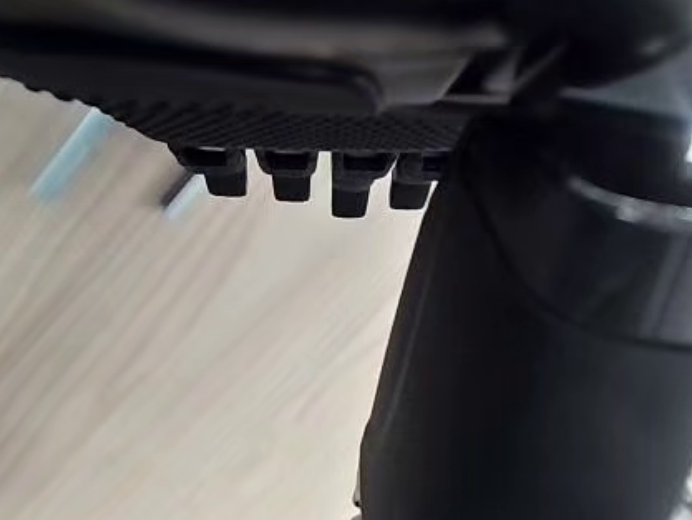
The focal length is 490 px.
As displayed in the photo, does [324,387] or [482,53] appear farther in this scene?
[324,387]

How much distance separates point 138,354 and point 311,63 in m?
0.292

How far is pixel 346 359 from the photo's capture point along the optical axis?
0.389m

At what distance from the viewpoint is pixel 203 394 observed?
0.345 meters

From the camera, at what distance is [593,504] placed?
51 mm

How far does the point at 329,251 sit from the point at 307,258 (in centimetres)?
1.5

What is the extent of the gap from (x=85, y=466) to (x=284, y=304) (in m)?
0.173

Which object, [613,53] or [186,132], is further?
[186,132]

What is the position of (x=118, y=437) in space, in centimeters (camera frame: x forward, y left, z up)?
(33.2, 15.4, -12.0)

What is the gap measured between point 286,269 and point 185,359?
3.50 inches

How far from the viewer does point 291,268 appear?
31.5 cm

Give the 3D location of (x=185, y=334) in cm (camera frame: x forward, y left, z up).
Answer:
(30.7, 10.1, -4.7)

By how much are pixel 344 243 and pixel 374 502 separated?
0.263m

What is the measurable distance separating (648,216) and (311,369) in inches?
13.82

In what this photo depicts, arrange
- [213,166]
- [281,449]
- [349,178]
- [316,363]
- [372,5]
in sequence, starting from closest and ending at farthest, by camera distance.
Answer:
[372,5] → [213,166] → [349,178] → [316,363] → [281,449]

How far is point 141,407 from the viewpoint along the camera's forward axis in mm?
326

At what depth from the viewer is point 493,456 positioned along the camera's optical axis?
53 mm

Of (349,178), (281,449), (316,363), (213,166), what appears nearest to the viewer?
(213,166)

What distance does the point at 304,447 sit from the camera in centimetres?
43.5

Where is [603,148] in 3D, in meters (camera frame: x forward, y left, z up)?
(0.048, -0.024, 0.011)

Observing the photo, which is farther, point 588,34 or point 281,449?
point 281,449

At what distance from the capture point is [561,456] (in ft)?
0.167

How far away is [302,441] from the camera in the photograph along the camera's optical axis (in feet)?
1.405
